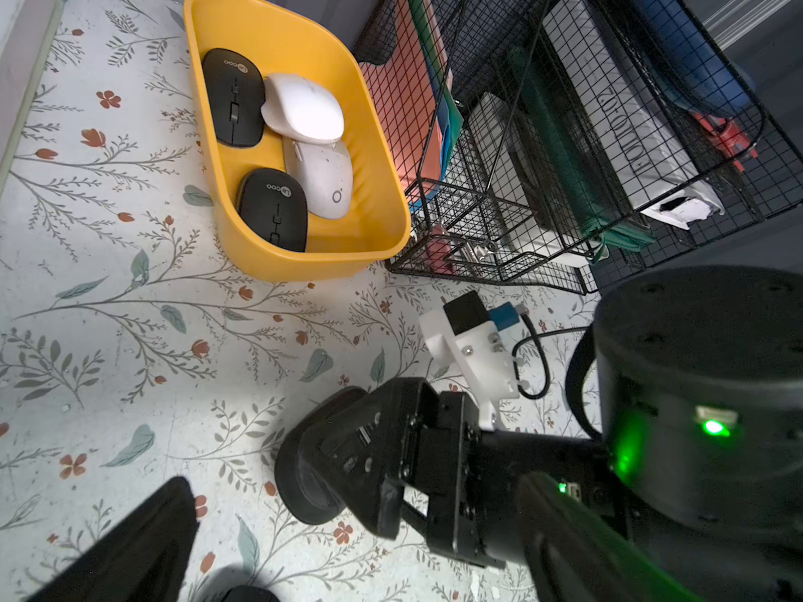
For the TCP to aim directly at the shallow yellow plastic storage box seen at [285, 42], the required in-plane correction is 66 millimeters left and 150 millimeters up.
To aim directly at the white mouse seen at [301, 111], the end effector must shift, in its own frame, up.
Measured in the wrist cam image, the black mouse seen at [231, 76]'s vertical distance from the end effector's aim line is 119 millimeters up.
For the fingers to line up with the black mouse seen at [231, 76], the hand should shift 106 millimeters left.
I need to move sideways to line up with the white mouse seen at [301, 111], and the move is 42 millimeters left.
